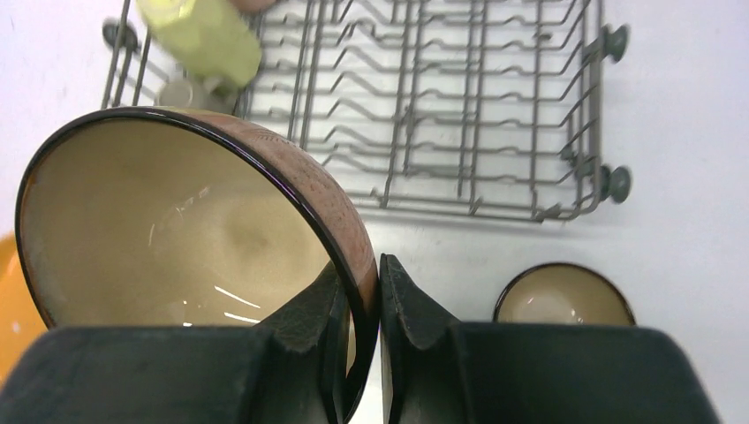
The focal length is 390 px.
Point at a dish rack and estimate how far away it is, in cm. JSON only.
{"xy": [435, 94], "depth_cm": 41.2}
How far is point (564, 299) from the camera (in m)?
0.34
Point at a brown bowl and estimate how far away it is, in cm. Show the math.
Location: (557, 293)
Edges: (502, 291), (621, 295)
Apparent size = sqrt((621 - 502)^2 + (295 - 291)^2) = 119 px
Physical size ≈ 9.5 cm
Depth = focal length * physical size / apparent size = 390 * 9.5 / 119 = 31.1 cm
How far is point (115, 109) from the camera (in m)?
0.11
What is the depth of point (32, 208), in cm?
12.6
